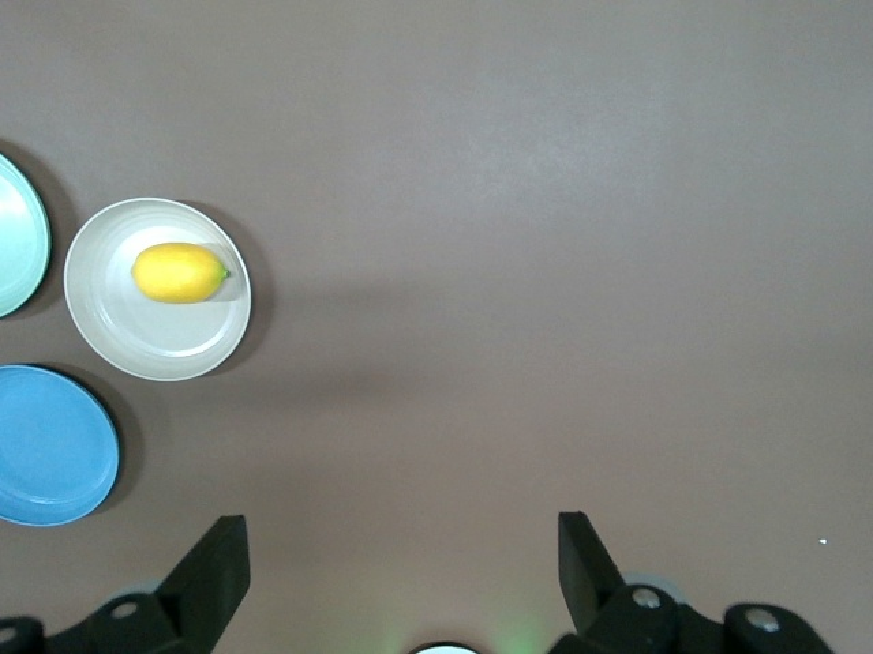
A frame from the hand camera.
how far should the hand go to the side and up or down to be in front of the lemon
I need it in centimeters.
left 23.9 cm; up 7.3 cm
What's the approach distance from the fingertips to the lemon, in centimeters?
36.2 cm
